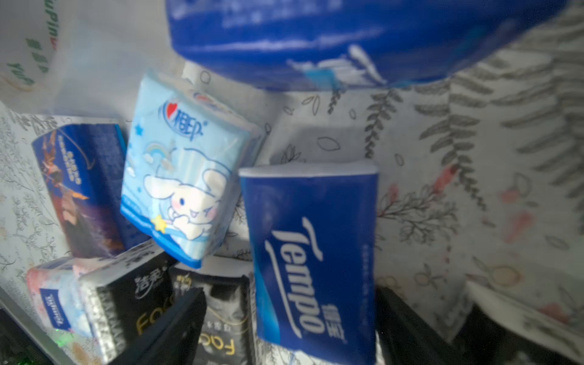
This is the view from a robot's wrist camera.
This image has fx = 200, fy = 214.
In the wrist-mounted camera's picture, how far above or below the tool's aim does the dark-blue packet at column 313, row 253 appear?
[A] up: 3.5 centimetres [B] down: 3.5 centimetres
A
Which way, and how far, should the hand shift sideways to be centered on the dark-blue packet at column 313, row 253 in centimeters?
right: 0.8 centimetres
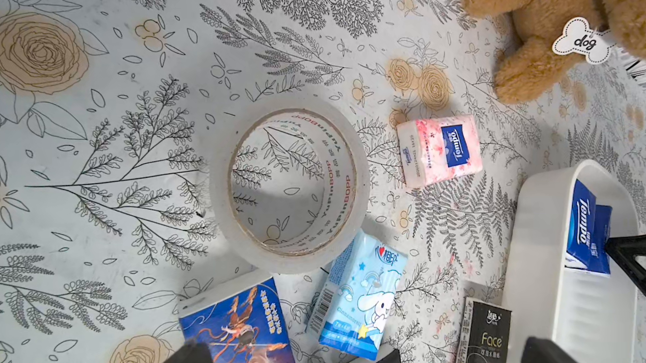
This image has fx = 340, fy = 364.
Which way, and how far, should the hand shift sideways to be centered on the white storage box at column 536, row 257?
[A] left: 16.9 centimetres [B] right: 16.9 centimetres
B
